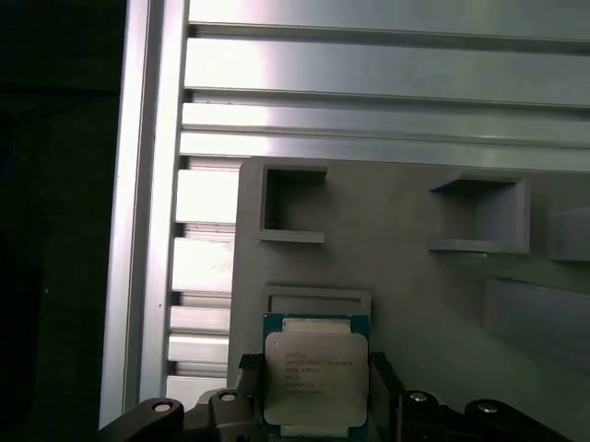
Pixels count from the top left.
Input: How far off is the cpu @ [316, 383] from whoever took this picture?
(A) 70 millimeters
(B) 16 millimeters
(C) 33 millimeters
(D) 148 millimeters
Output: D
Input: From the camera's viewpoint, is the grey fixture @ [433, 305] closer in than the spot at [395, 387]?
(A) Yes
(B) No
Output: B
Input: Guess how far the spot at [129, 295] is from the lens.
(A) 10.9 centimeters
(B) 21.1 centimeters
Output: B
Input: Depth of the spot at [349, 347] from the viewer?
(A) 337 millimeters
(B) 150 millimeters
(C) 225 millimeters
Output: B
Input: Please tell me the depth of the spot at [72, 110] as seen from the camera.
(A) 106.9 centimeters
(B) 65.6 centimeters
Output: A
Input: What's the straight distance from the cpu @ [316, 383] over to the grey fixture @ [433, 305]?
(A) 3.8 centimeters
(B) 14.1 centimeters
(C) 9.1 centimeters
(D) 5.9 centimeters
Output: C
